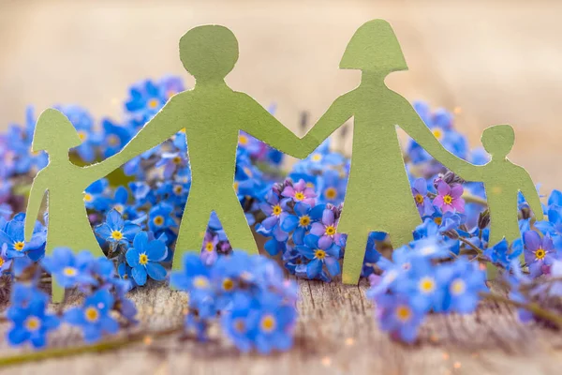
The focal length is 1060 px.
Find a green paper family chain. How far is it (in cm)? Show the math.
Position in the image: (243, 113)
Edges: (33, 147), (512, 143)
Size in the image = √((512 - 33)² + (147 - 143)²) = 479 px
Physical size ≈ 8.5 cm
Depth = focal length × physical size / size in the image = 1060 × 8.5 / 479 = 18.8 cm
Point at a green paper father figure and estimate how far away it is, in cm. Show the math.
Position in the image: (213, 138)
Edges: (199, 248), (211, 25)
Size in the image = √((211 - 199)² + (248 - 25)²) = 223 px
Physical size ≈ 4.0 cm
Depth = focal length × physical size / size in the image = 1060 × 4.0 / 223 = 19.0 cm
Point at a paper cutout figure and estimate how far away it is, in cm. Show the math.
Position in the image: (375, 145)
Edges: (356, 282), (375, 20)
Size in the image = √((375 - 356)² + (282 - 20)²) = 263 px
Physical size ≈ 4.7 cm
Depth = focal length × physical size / size in the image = 1060 × 4.7 / 263 = 18.9 cm
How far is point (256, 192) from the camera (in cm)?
20.9
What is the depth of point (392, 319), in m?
0.17
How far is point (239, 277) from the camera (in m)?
0.17
